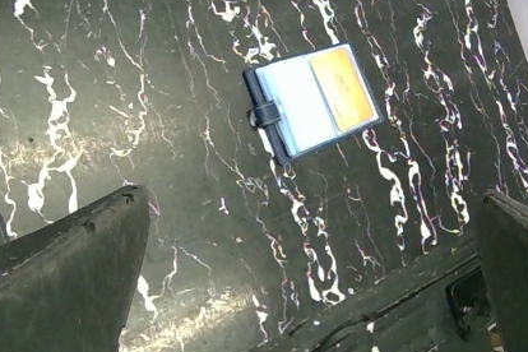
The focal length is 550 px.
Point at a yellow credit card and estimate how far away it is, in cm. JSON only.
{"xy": [333, 64], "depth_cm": 62.1}
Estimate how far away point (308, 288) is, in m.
0.550
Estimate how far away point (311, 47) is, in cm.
62.3
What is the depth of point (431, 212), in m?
0.680
